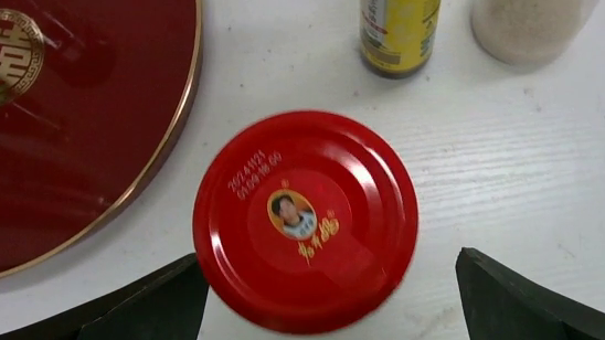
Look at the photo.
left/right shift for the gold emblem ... Left: 21.5 centimeters.
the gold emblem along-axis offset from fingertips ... 19.3 centimeters.
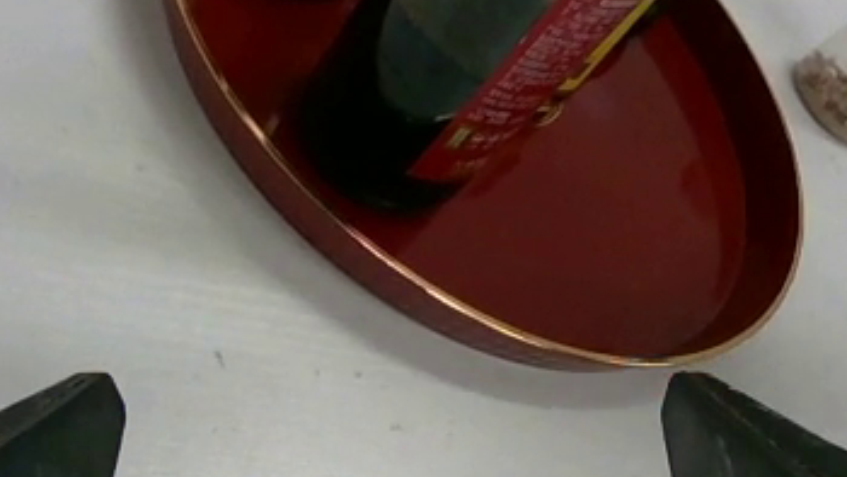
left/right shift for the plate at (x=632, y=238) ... Right: 9.2 centimeters.
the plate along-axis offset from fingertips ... 17.8 centimeters.
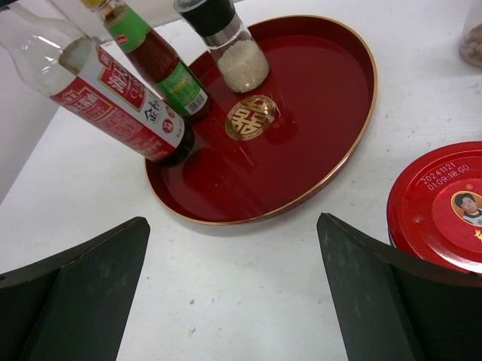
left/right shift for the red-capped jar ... Right: 8.3 centimeters.
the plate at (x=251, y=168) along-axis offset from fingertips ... 14.9 centimeters.
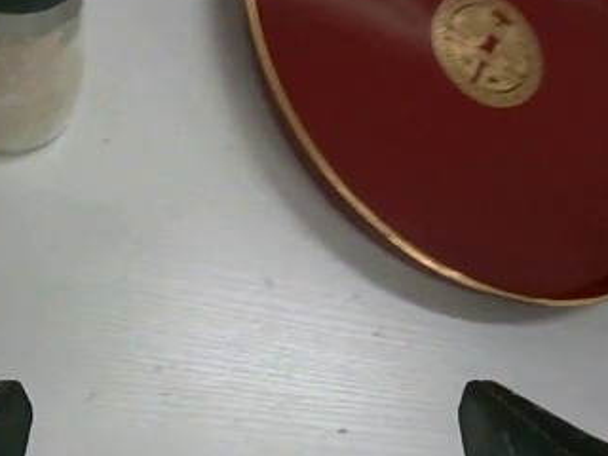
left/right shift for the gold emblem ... Right: 12.8 centimeters.
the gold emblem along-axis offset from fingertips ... 29.0 centimeters.
